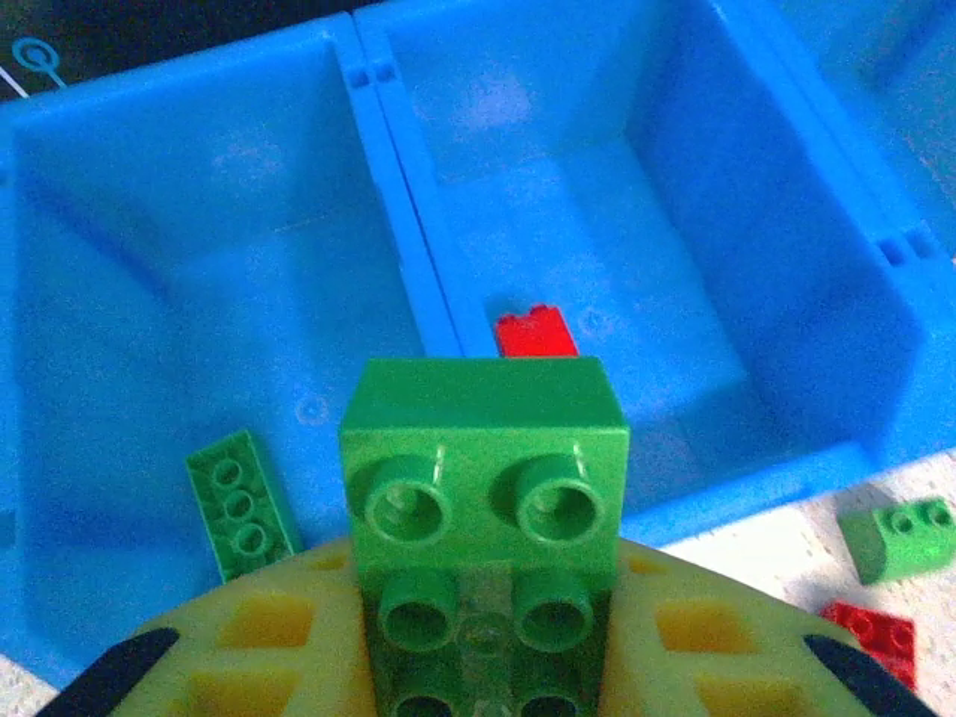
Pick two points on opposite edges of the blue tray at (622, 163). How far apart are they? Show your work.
Real size ≈ 15.5 cm
Edge pixels: (447, 299), (860, 164)
Size in pixels = √((860 − 447)² + (299 − 164)²) = 435 px
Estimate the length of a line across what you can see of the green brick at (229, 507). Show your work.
Real size ≈ 3.3 cm
Edge pixels: (203, 518), (275, 489)
Size in pixels = √((275 − 203)² + (518 − 489)²) = 78 px
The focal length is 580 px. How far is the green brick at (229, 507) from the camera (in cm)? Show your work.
Distance = focal length × real size / size in pixels = 580 × 3.3 / 78 = 24.5 cm
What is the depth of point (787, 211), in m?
0.229
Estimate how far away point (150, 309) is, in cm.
29.2
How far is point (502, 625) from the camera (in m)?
0.073
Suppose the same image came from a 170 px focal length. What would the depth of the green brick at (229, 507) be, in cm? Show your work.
Distance = focal length × real size / size in pixels = 170 × 3.3 / 78 = 7.2 cm
